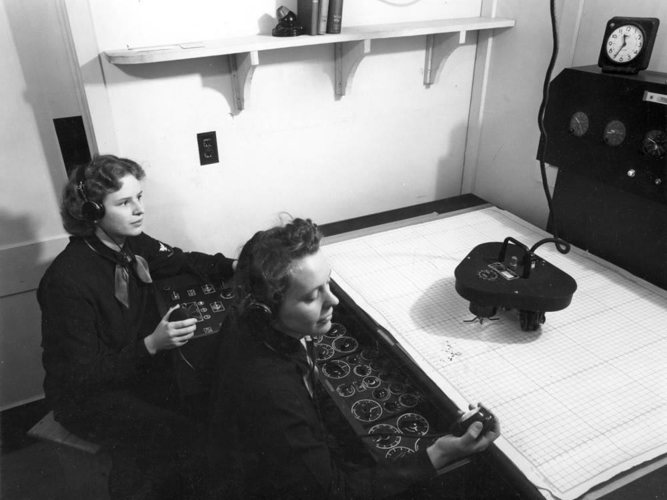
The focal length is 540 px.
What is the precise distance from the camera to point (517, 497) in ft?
3.23

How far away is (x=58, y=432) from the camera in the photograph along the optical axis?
1.33m

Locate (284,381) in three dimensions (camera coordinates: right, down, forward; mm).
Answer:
(-88, 236, 971)

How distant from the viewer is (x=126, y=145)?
5.36 ft

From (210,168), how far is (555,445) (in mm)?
1300

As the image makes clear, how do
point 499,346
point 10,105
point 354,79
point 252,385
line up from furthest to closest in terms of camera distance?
point 354,79 > point 10,105 > point 499,346 > point 252,385

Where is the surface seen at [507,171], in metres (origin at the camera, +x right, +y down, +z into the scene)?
(0.66, -0.30, 2.05)

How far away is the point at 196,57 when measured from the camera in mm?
1461

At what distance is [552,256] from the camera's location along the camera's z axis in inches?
65.4

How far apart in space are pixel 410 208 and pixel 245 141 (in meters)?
0.71

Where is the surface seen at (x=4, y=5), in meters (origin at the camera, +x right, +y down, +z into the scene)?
(-0.92, -0.68, 1.51)

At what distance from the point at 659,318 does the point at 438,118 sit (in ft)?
3.64

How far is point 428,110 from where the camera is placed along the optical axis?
6.87ft

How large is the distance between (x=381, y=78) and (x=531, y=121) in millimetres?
552

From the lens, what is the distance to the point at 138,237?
160cm

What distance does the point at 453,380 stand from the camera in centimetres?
117

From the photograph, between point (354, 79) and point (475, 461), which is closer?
point (475, 461)

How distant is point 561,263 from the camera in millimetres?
1626

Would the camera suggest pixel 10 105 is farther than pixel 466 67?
No

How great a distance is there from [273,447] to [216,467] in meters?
0.23

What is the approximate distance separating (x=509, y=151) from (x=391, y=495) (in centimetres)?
145

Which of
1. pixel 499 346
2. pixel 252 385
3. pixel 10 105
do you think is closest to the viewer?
pixel 252 385

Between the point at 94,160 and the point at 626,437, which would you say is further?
the point at 94,160
